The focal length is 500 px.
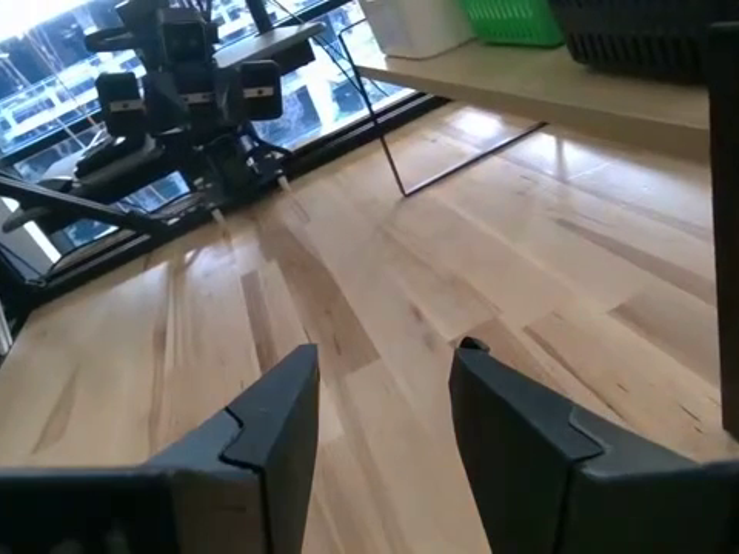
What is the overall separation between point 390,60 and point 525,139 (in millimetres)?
203

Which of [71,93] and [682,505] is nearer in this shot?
[682,505]

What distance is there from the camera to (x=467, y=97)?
315 millimetres

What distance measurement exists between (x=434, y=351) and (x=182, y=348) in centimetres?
25.3

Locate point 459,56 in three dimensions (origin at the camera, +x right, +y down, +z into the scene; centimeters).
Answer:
(6.6, -16.3, 37.2)

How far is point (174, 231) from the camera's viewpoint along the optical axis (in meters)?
0.731

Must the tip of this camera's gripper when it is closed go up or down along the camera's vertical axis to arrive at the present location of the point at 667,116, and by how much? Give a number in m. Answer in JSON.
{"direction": "up", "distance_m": 0.077}

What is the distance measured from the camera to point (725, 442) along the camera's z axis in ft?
0.761

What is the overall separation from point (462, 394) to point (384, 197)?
0.500 m

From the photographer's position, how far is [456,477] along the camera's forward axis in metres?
0.262

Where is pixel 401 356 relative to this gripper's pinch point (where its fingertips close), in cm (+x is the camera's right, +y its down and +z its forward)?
(1.7, 3.7, 24.3)

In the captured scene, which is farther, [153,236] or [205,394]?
[153,236]

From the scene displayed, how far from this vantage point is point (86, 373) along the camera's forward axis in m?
0.490

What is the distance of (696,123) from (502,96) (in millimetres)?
120

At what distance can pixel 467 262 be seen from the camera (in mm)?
419

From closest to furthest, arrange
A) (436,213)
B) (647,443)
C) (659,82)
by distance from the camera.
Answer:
(647,443)
(659,82)
(436,213)

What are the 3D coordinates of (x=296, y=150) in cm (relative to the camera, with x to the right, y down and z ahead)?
(-11.9, -20.5, 80.2)

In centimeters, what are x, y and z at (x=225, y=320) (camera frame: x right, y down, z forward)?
(-14.0, 4.3, 47.9)

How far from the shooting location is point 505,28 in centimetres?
33.2

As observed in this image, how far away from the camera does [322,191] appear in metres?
0.672

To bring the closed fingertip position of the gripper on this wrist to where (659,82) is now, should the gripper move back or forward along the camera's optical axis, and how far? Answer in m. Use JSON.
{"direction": "forward", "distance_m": 0.097}

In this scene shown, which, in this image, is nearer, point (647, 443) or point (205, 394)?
point (647, 443)

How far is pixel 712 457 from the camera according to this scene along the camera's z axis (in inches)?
9.01

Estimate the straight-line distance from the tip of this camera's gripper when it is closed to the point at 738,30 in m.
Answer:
0.134

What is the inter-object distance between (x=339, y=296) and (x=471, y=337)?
0.467ft

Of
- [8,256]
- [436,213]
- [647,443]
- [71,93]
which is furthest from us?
[71,93]

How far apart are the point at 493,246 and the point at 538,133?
0.230 meters
